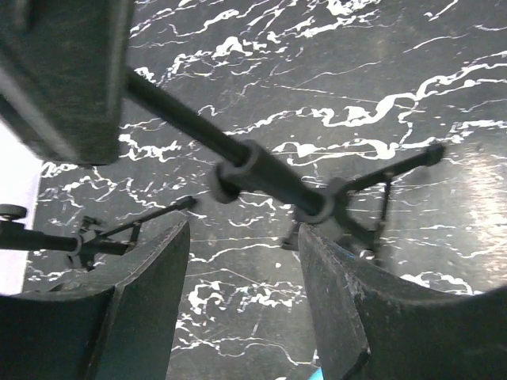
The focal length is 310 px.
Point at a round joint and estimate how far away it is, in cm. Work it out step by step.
Position in the image: (226, 193)
Opposite edges: (210, 171), (232, 201)
Size in pixels = sqrt((232 - 210)**2 + (201 - 171)**2) = 37 px
Actual size ~ 1.9 cm
Distance from the camera = focal length * actual size / size in pixels = 310 * 1.9 / 37 = 15.9 cm
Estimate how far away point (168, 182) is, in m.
0.394
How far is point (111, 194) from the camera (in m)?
0.434
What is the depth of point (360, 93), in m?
0.316
